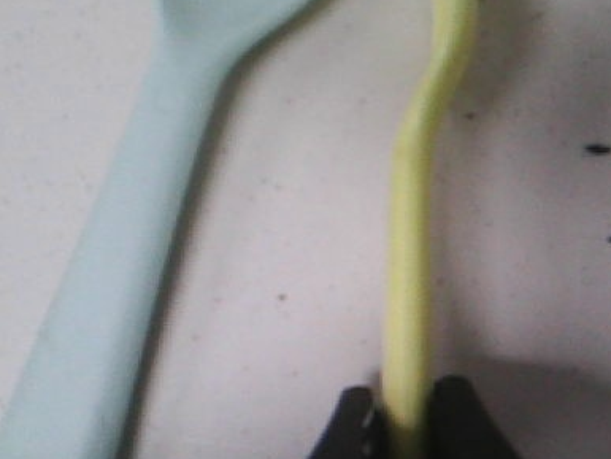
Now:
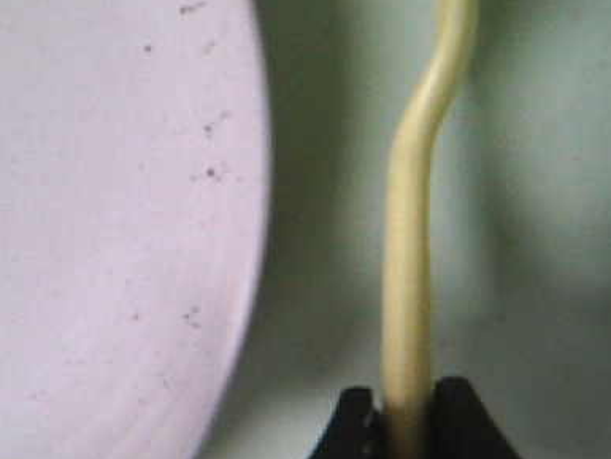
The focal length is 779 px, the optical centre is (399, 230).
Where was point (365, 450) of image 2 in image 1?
on the gripper
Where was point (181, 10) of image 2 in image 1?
out of view
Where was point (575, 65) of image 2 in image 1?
out of view
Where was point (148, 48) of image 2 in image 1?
out of view
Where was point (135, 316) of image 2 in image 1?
out of view
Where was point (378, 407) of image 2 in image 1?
on the gripper
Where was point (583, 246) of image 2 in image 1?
out of view
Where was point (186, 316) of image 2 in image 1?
out of view
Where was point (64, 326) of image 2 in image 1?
out of view
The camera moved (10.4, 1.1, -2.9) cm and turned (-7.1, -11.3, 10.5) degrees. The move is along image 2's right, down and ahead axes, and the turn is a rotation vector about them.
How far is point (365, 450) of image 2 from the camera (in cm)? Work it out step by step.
Same point in image 1: it moves with the camera, so can't triangulate
Depth by eye ≈ 9.2 cm
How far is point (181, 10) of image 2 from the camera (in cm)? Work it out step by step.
Same point in image 1: out of view, so can't triangulate
Depth by eye ≈ 14.2 cm
